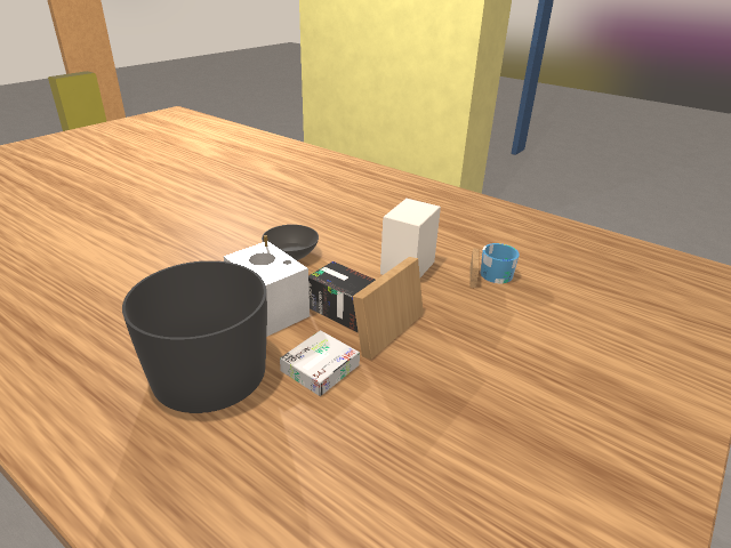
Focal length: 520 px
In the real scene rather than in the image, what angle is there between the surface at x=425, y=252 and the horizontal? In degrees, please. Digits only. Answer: 90
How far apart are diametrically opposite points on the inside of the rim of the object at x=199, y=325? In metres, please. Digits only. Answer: 0.13
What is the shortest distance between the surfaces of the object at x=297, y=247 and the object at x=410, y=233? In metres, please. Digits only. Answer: 0.10
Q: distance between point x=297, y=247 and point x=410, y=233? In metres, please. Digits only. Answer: 0.19
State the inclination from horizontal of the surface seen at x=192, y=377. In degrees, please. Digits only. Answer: 85
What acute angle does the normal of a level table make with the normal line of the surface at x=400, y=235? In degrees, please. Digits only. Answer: 90
